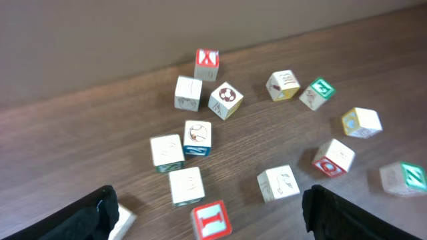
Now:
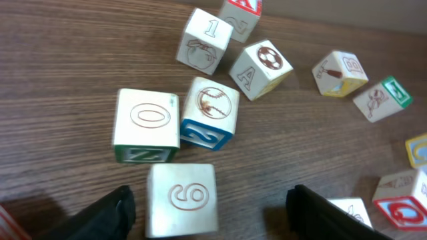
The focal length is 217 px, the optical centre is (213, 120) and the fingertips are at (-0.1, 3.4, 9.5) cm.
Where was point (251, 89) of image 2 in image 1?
[222, 114]
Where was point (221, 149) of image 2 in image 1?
[209, 154]
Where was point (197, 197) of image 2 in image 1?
[192, 183]
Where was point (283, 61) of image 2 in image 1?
[236, 93]
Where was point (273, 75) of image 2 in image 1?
[230, 106]
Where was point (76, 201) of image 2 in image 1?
[144, 195]
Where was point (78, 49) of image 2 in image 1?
[122, 118]
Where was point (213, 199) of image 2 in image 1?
[200, 183]
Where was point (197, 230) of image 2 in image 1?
[194, 197]
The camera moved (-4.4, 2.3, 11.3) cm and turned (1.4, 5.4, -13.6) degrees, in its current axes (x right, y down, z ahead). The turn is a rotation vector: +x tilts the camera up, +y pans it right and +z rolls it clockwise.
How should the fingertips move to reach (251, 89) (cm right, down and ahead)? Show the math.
Same point in image 1: (222, 114)
Lens distortion: small
Without the rotation = (222, 114) rotated by (-1.4, -5.4, 13.6) degrees = (202, 119)
Shift in x = 202 - 251 = -49 px
Pixels from centre = 202 - 213 = -11 px
Depth = (focal length * move right - pixels from centre * move ahead) / shift = (217 * (-4.4) - (-11) * 11.3) / (-49) = (-954.8 - (-124.3)) / (-49) = -830.5 / (-49) = 16.9 cm
Right of the camera = (x - centre x) * depth / focal length = (251 - 213) * 16.9 / 217 = 3.0 cm
Down from the camera = (y - centre y) * depth / focal length = (89 - 120) * 16.9 / 217 = -2.4 cm
Offset = (right, down, depth) - fingertips = (3.0, -2.4, 16.9) - (-0.1, 3.4, 9.5) = (3.1, -5.8, 7.4) cm
If I closed now, would that point be between the fingertips? no
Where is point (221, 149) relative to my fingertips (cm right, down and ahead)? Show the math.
Same point in image 1: (209, 154)
Lens distortion: small
Without the rotation = (209, 154) rotated by (-1.4, -5.4, 13.6) degrees = (180, 155)
Shift in x = 180 - 221 = -41 px
Pixels from centre = 180 - 213 = -33 px
Depth = (focal length * move right - pixels from centre * move ahead) / shift = (217 * (-4.4) - (-33) * 11.3) / (-41) = (-954.8 - (-372.9)) / (-41) = -581.9 / (-41) = 14.2 cm
Right of the camera = (x - centre x) * depth / focal length = (221 - 213) * 14.2 / 217 = 0.5 cm
Down from the camera = (y - centre y) * depth / focal length = (149 - 120) * 14.2 / 217 = 1.9 cm
Offset = (right, down, depth) - fingertips = (0.5, 1.9, 14.2) - (-0.1, 3.4, 9.5) = (0.6, -1.5, 4.7) cm
If I closed now, would that point be between the fingertips? no
